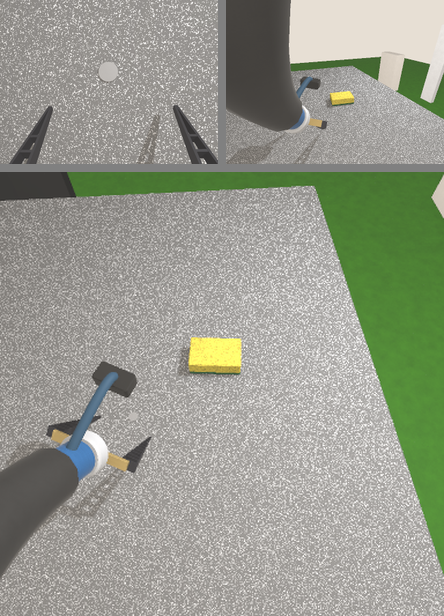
range to the coin at [108, 71] (inches):
6.1
true distance the point at [36, 55] to the coin at [108, 71] (inches):
2.9
the point at [116, 93] depth (from camera) (inches):
6.1
3D distance between the point at [95, 57] and the point at [153, 144] (inches):
3.8
camera depth of the point at [84, 28] (inches):
6.3
the point at [119, 71] distance to camera (inches):
6.1
estimated depth of the point at [153, 144] (inches):
6.0
